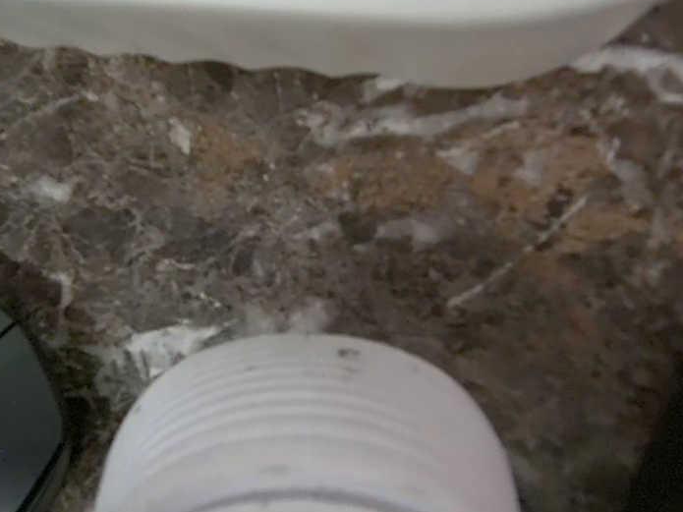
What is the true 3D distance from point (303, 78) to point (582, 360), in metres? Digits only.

0.073

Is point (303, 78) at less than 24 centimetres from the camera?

Yes

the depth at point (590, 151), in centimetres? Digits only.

12.6

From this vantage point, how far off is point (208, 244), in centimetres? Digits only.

13.6

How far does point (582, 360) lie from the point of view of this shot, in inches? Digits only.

4.9

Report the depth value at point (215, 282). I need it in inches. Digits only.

5.3

